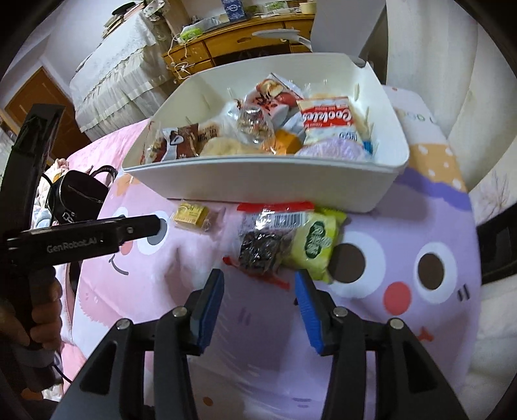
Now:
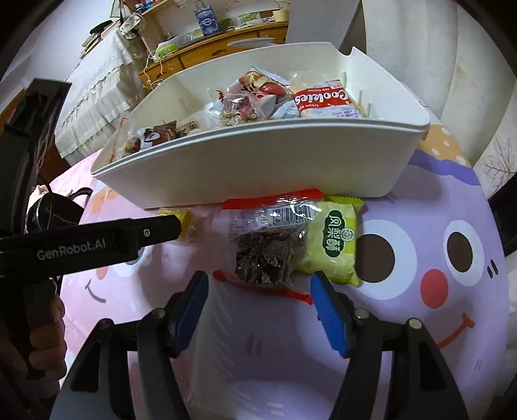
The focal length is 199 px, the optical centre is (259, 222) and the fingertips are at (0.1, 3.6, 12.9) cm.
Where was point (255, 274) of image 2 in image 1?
[251, 262]
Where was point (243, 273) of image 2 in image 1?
[243, 261]
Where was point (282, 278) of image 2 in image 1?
[270, 268]
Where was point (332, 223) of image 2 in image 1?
[315, 231]
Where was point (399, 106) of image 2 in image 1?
[391, 138]
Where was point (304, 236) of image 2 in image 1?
[292, 238]
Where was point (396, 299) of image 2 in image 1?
[359, 300]
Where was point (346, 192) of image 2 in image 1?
[334, 206]
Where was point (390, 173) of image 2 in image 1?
[372, 198]
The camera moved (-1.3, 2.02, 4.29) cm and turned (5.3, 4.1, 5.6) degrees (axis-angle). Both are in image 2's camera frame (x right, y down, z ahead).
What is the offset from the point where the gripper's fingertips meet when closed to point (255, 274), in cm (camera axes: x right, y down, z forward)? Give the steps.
Same point in image 1: (251, 262)
Lens distortion: small
With the camera's turn undone = (251, 262) rotated by (-5.3, -4.1, -5.6) degrees = (241, 283)
Shift in x = 241 - 255 = -14 px
Pixels from centre = 241 - 259 = -18 px
Depth = (focal length × move right - pixels from centre × move ahead) / shift = (199 × (-1.3) - (-18) × 4.29) / (-14) = (-258.7 - (-77.22)) / (-14) = -181.48 / (-14) = 13.0 cm
Right of the camera = (x - centre x) × depth / focal length = (255 - 259) × 13.0 / 199 = -0.3 cm
Down from the camera = (y - centre y) × depth / focal length = (274 - 222) × 13.0 / 199 = 3.4 cm
From the fingertips = (right, down, depth) - fingertips = (-0.3, 3.4, 13.0) - (0.1, 3.6, 12.9) = (-0.4, -0.2, 0.1) cm
Is that point where the fingertips would close? yes
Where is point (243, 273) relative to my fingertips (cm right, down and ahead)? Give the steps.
Same point in image 1: (243, 261)
Lens distortion: small
With the camera's turn undone = (243, 261) rotated by (-5.3, -4.1, -5.6) degrees = (233, 283)
Shift in x = 233 - 243 = -10 px
Pixels from centre = 233 - 259 = -26 px
Depth = (focal length × move right - pixels from centre × move ahead) / shift = (199 × (-1.3) - (-26) × 4.29) / (-10) = (-258.7 - (-111.54)) / (-10) = -147.16 / (-10) = 14.7 cm
Right of the camera = (x - centre x) × depth / focal length = (243 - 259) × 14.7 / 199 = -1.2 cm
Down from the camera = (y - centre y) × depth / focal length = (273 - 222) × 14.7 / 199 = 3.8 cm
From the fingertips = (right, down, depth) - fingertips = (-1.2, 3.8, 14.7) - (0.1, 3.6, 12.9) = (-1.3, 0.2, 1.8) cm
Is that point where the fingertips would close? no
